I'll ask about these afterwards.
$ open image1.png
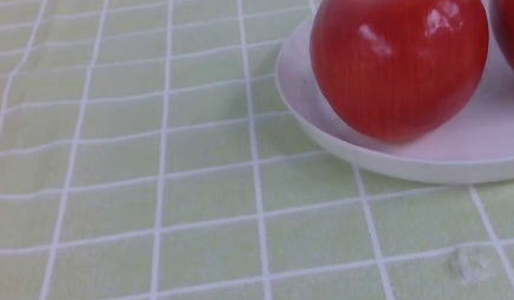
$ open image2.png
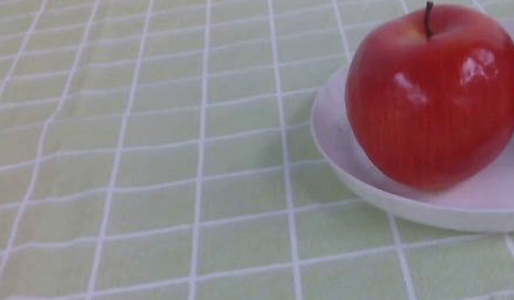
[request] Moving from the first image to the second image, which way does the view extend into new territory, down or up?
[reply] up
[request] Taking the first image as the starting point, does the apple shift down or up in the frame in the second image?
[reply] down
